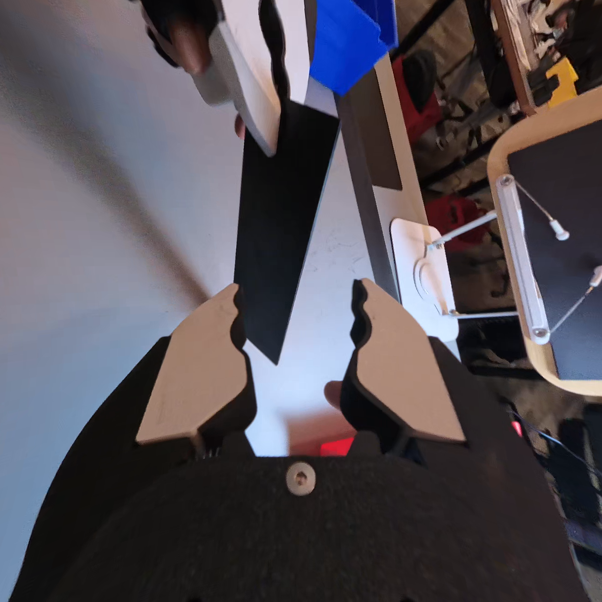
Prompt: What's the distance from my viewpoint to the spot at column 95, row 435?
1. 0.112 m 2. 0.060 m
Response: 2

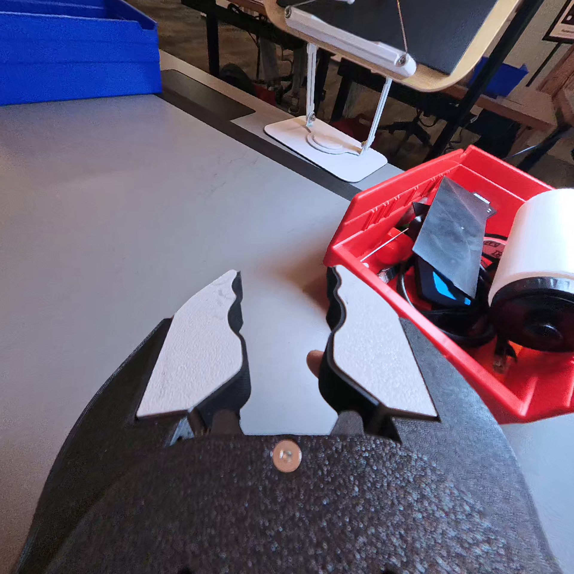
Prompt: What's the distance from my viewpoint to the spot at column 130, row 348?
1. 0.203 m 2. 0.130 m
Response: 1

